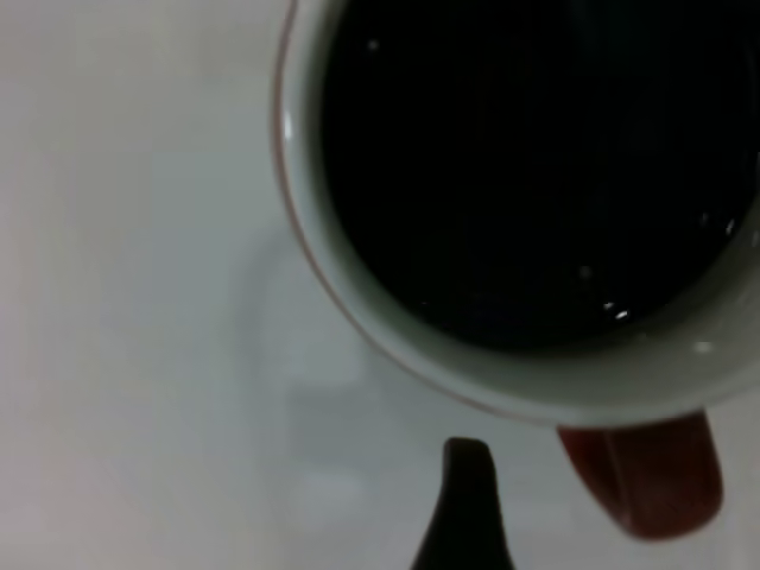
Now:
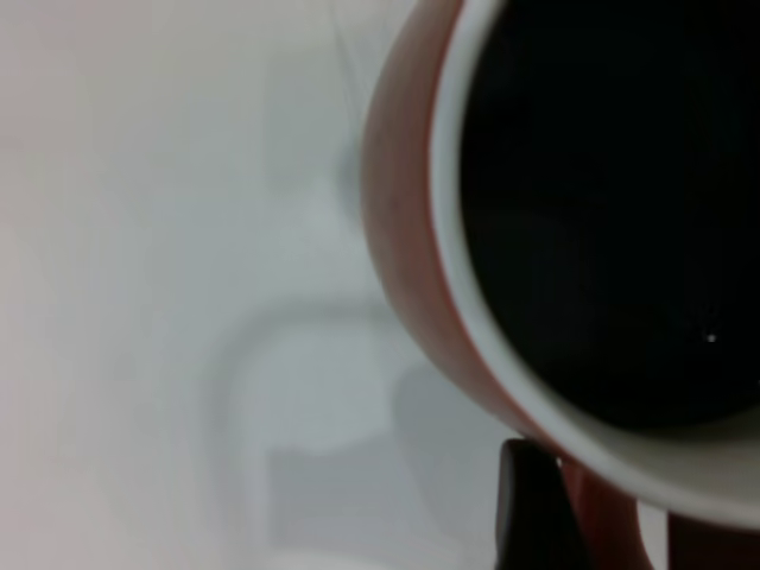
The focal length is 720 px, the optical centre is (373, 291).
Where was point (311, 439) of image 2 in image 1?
[176, 84]
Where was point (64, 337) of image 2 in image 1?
out of view
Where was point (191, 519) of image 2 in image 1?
[79, 186]
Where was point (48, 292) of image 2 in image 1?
out of view
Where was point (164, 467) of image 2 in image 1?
[38, 137]
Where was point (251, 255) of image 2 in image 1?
out of view
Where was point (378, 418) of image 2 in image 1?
[237, 49]
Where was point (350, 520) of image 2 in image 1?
[236, 161]
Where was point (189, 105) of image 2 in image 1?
out of view
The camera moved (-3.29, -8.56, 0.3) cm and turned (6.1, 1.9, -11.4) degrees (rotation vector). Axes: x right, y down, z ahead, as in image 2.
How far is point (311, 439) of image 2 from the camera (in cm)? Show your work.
Same point in image 1: (176, 84)
Lens distortion: small
Without the rotation = (176, 84) rotated by (-6.1, -1.9, 11.4) degrees = (193, 127)
Disparity in y = 127 - 439 = -312 px
Pixels from centre = 127 - 291 = -164 px
Depth = (focal length · move down - pixels from centre · move ahead) / disparity = (720 · (-8.56) - (-164) · 0.3) / (-312) = (-6163.2 - (-49.2)) / (-312) = -6114 / (-312) = 19.6 cm
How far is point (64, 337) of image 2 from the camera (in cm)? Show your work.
Same point in image 1: out of view, so can't triangulate
Depth by eye ≈ 18.9 cm
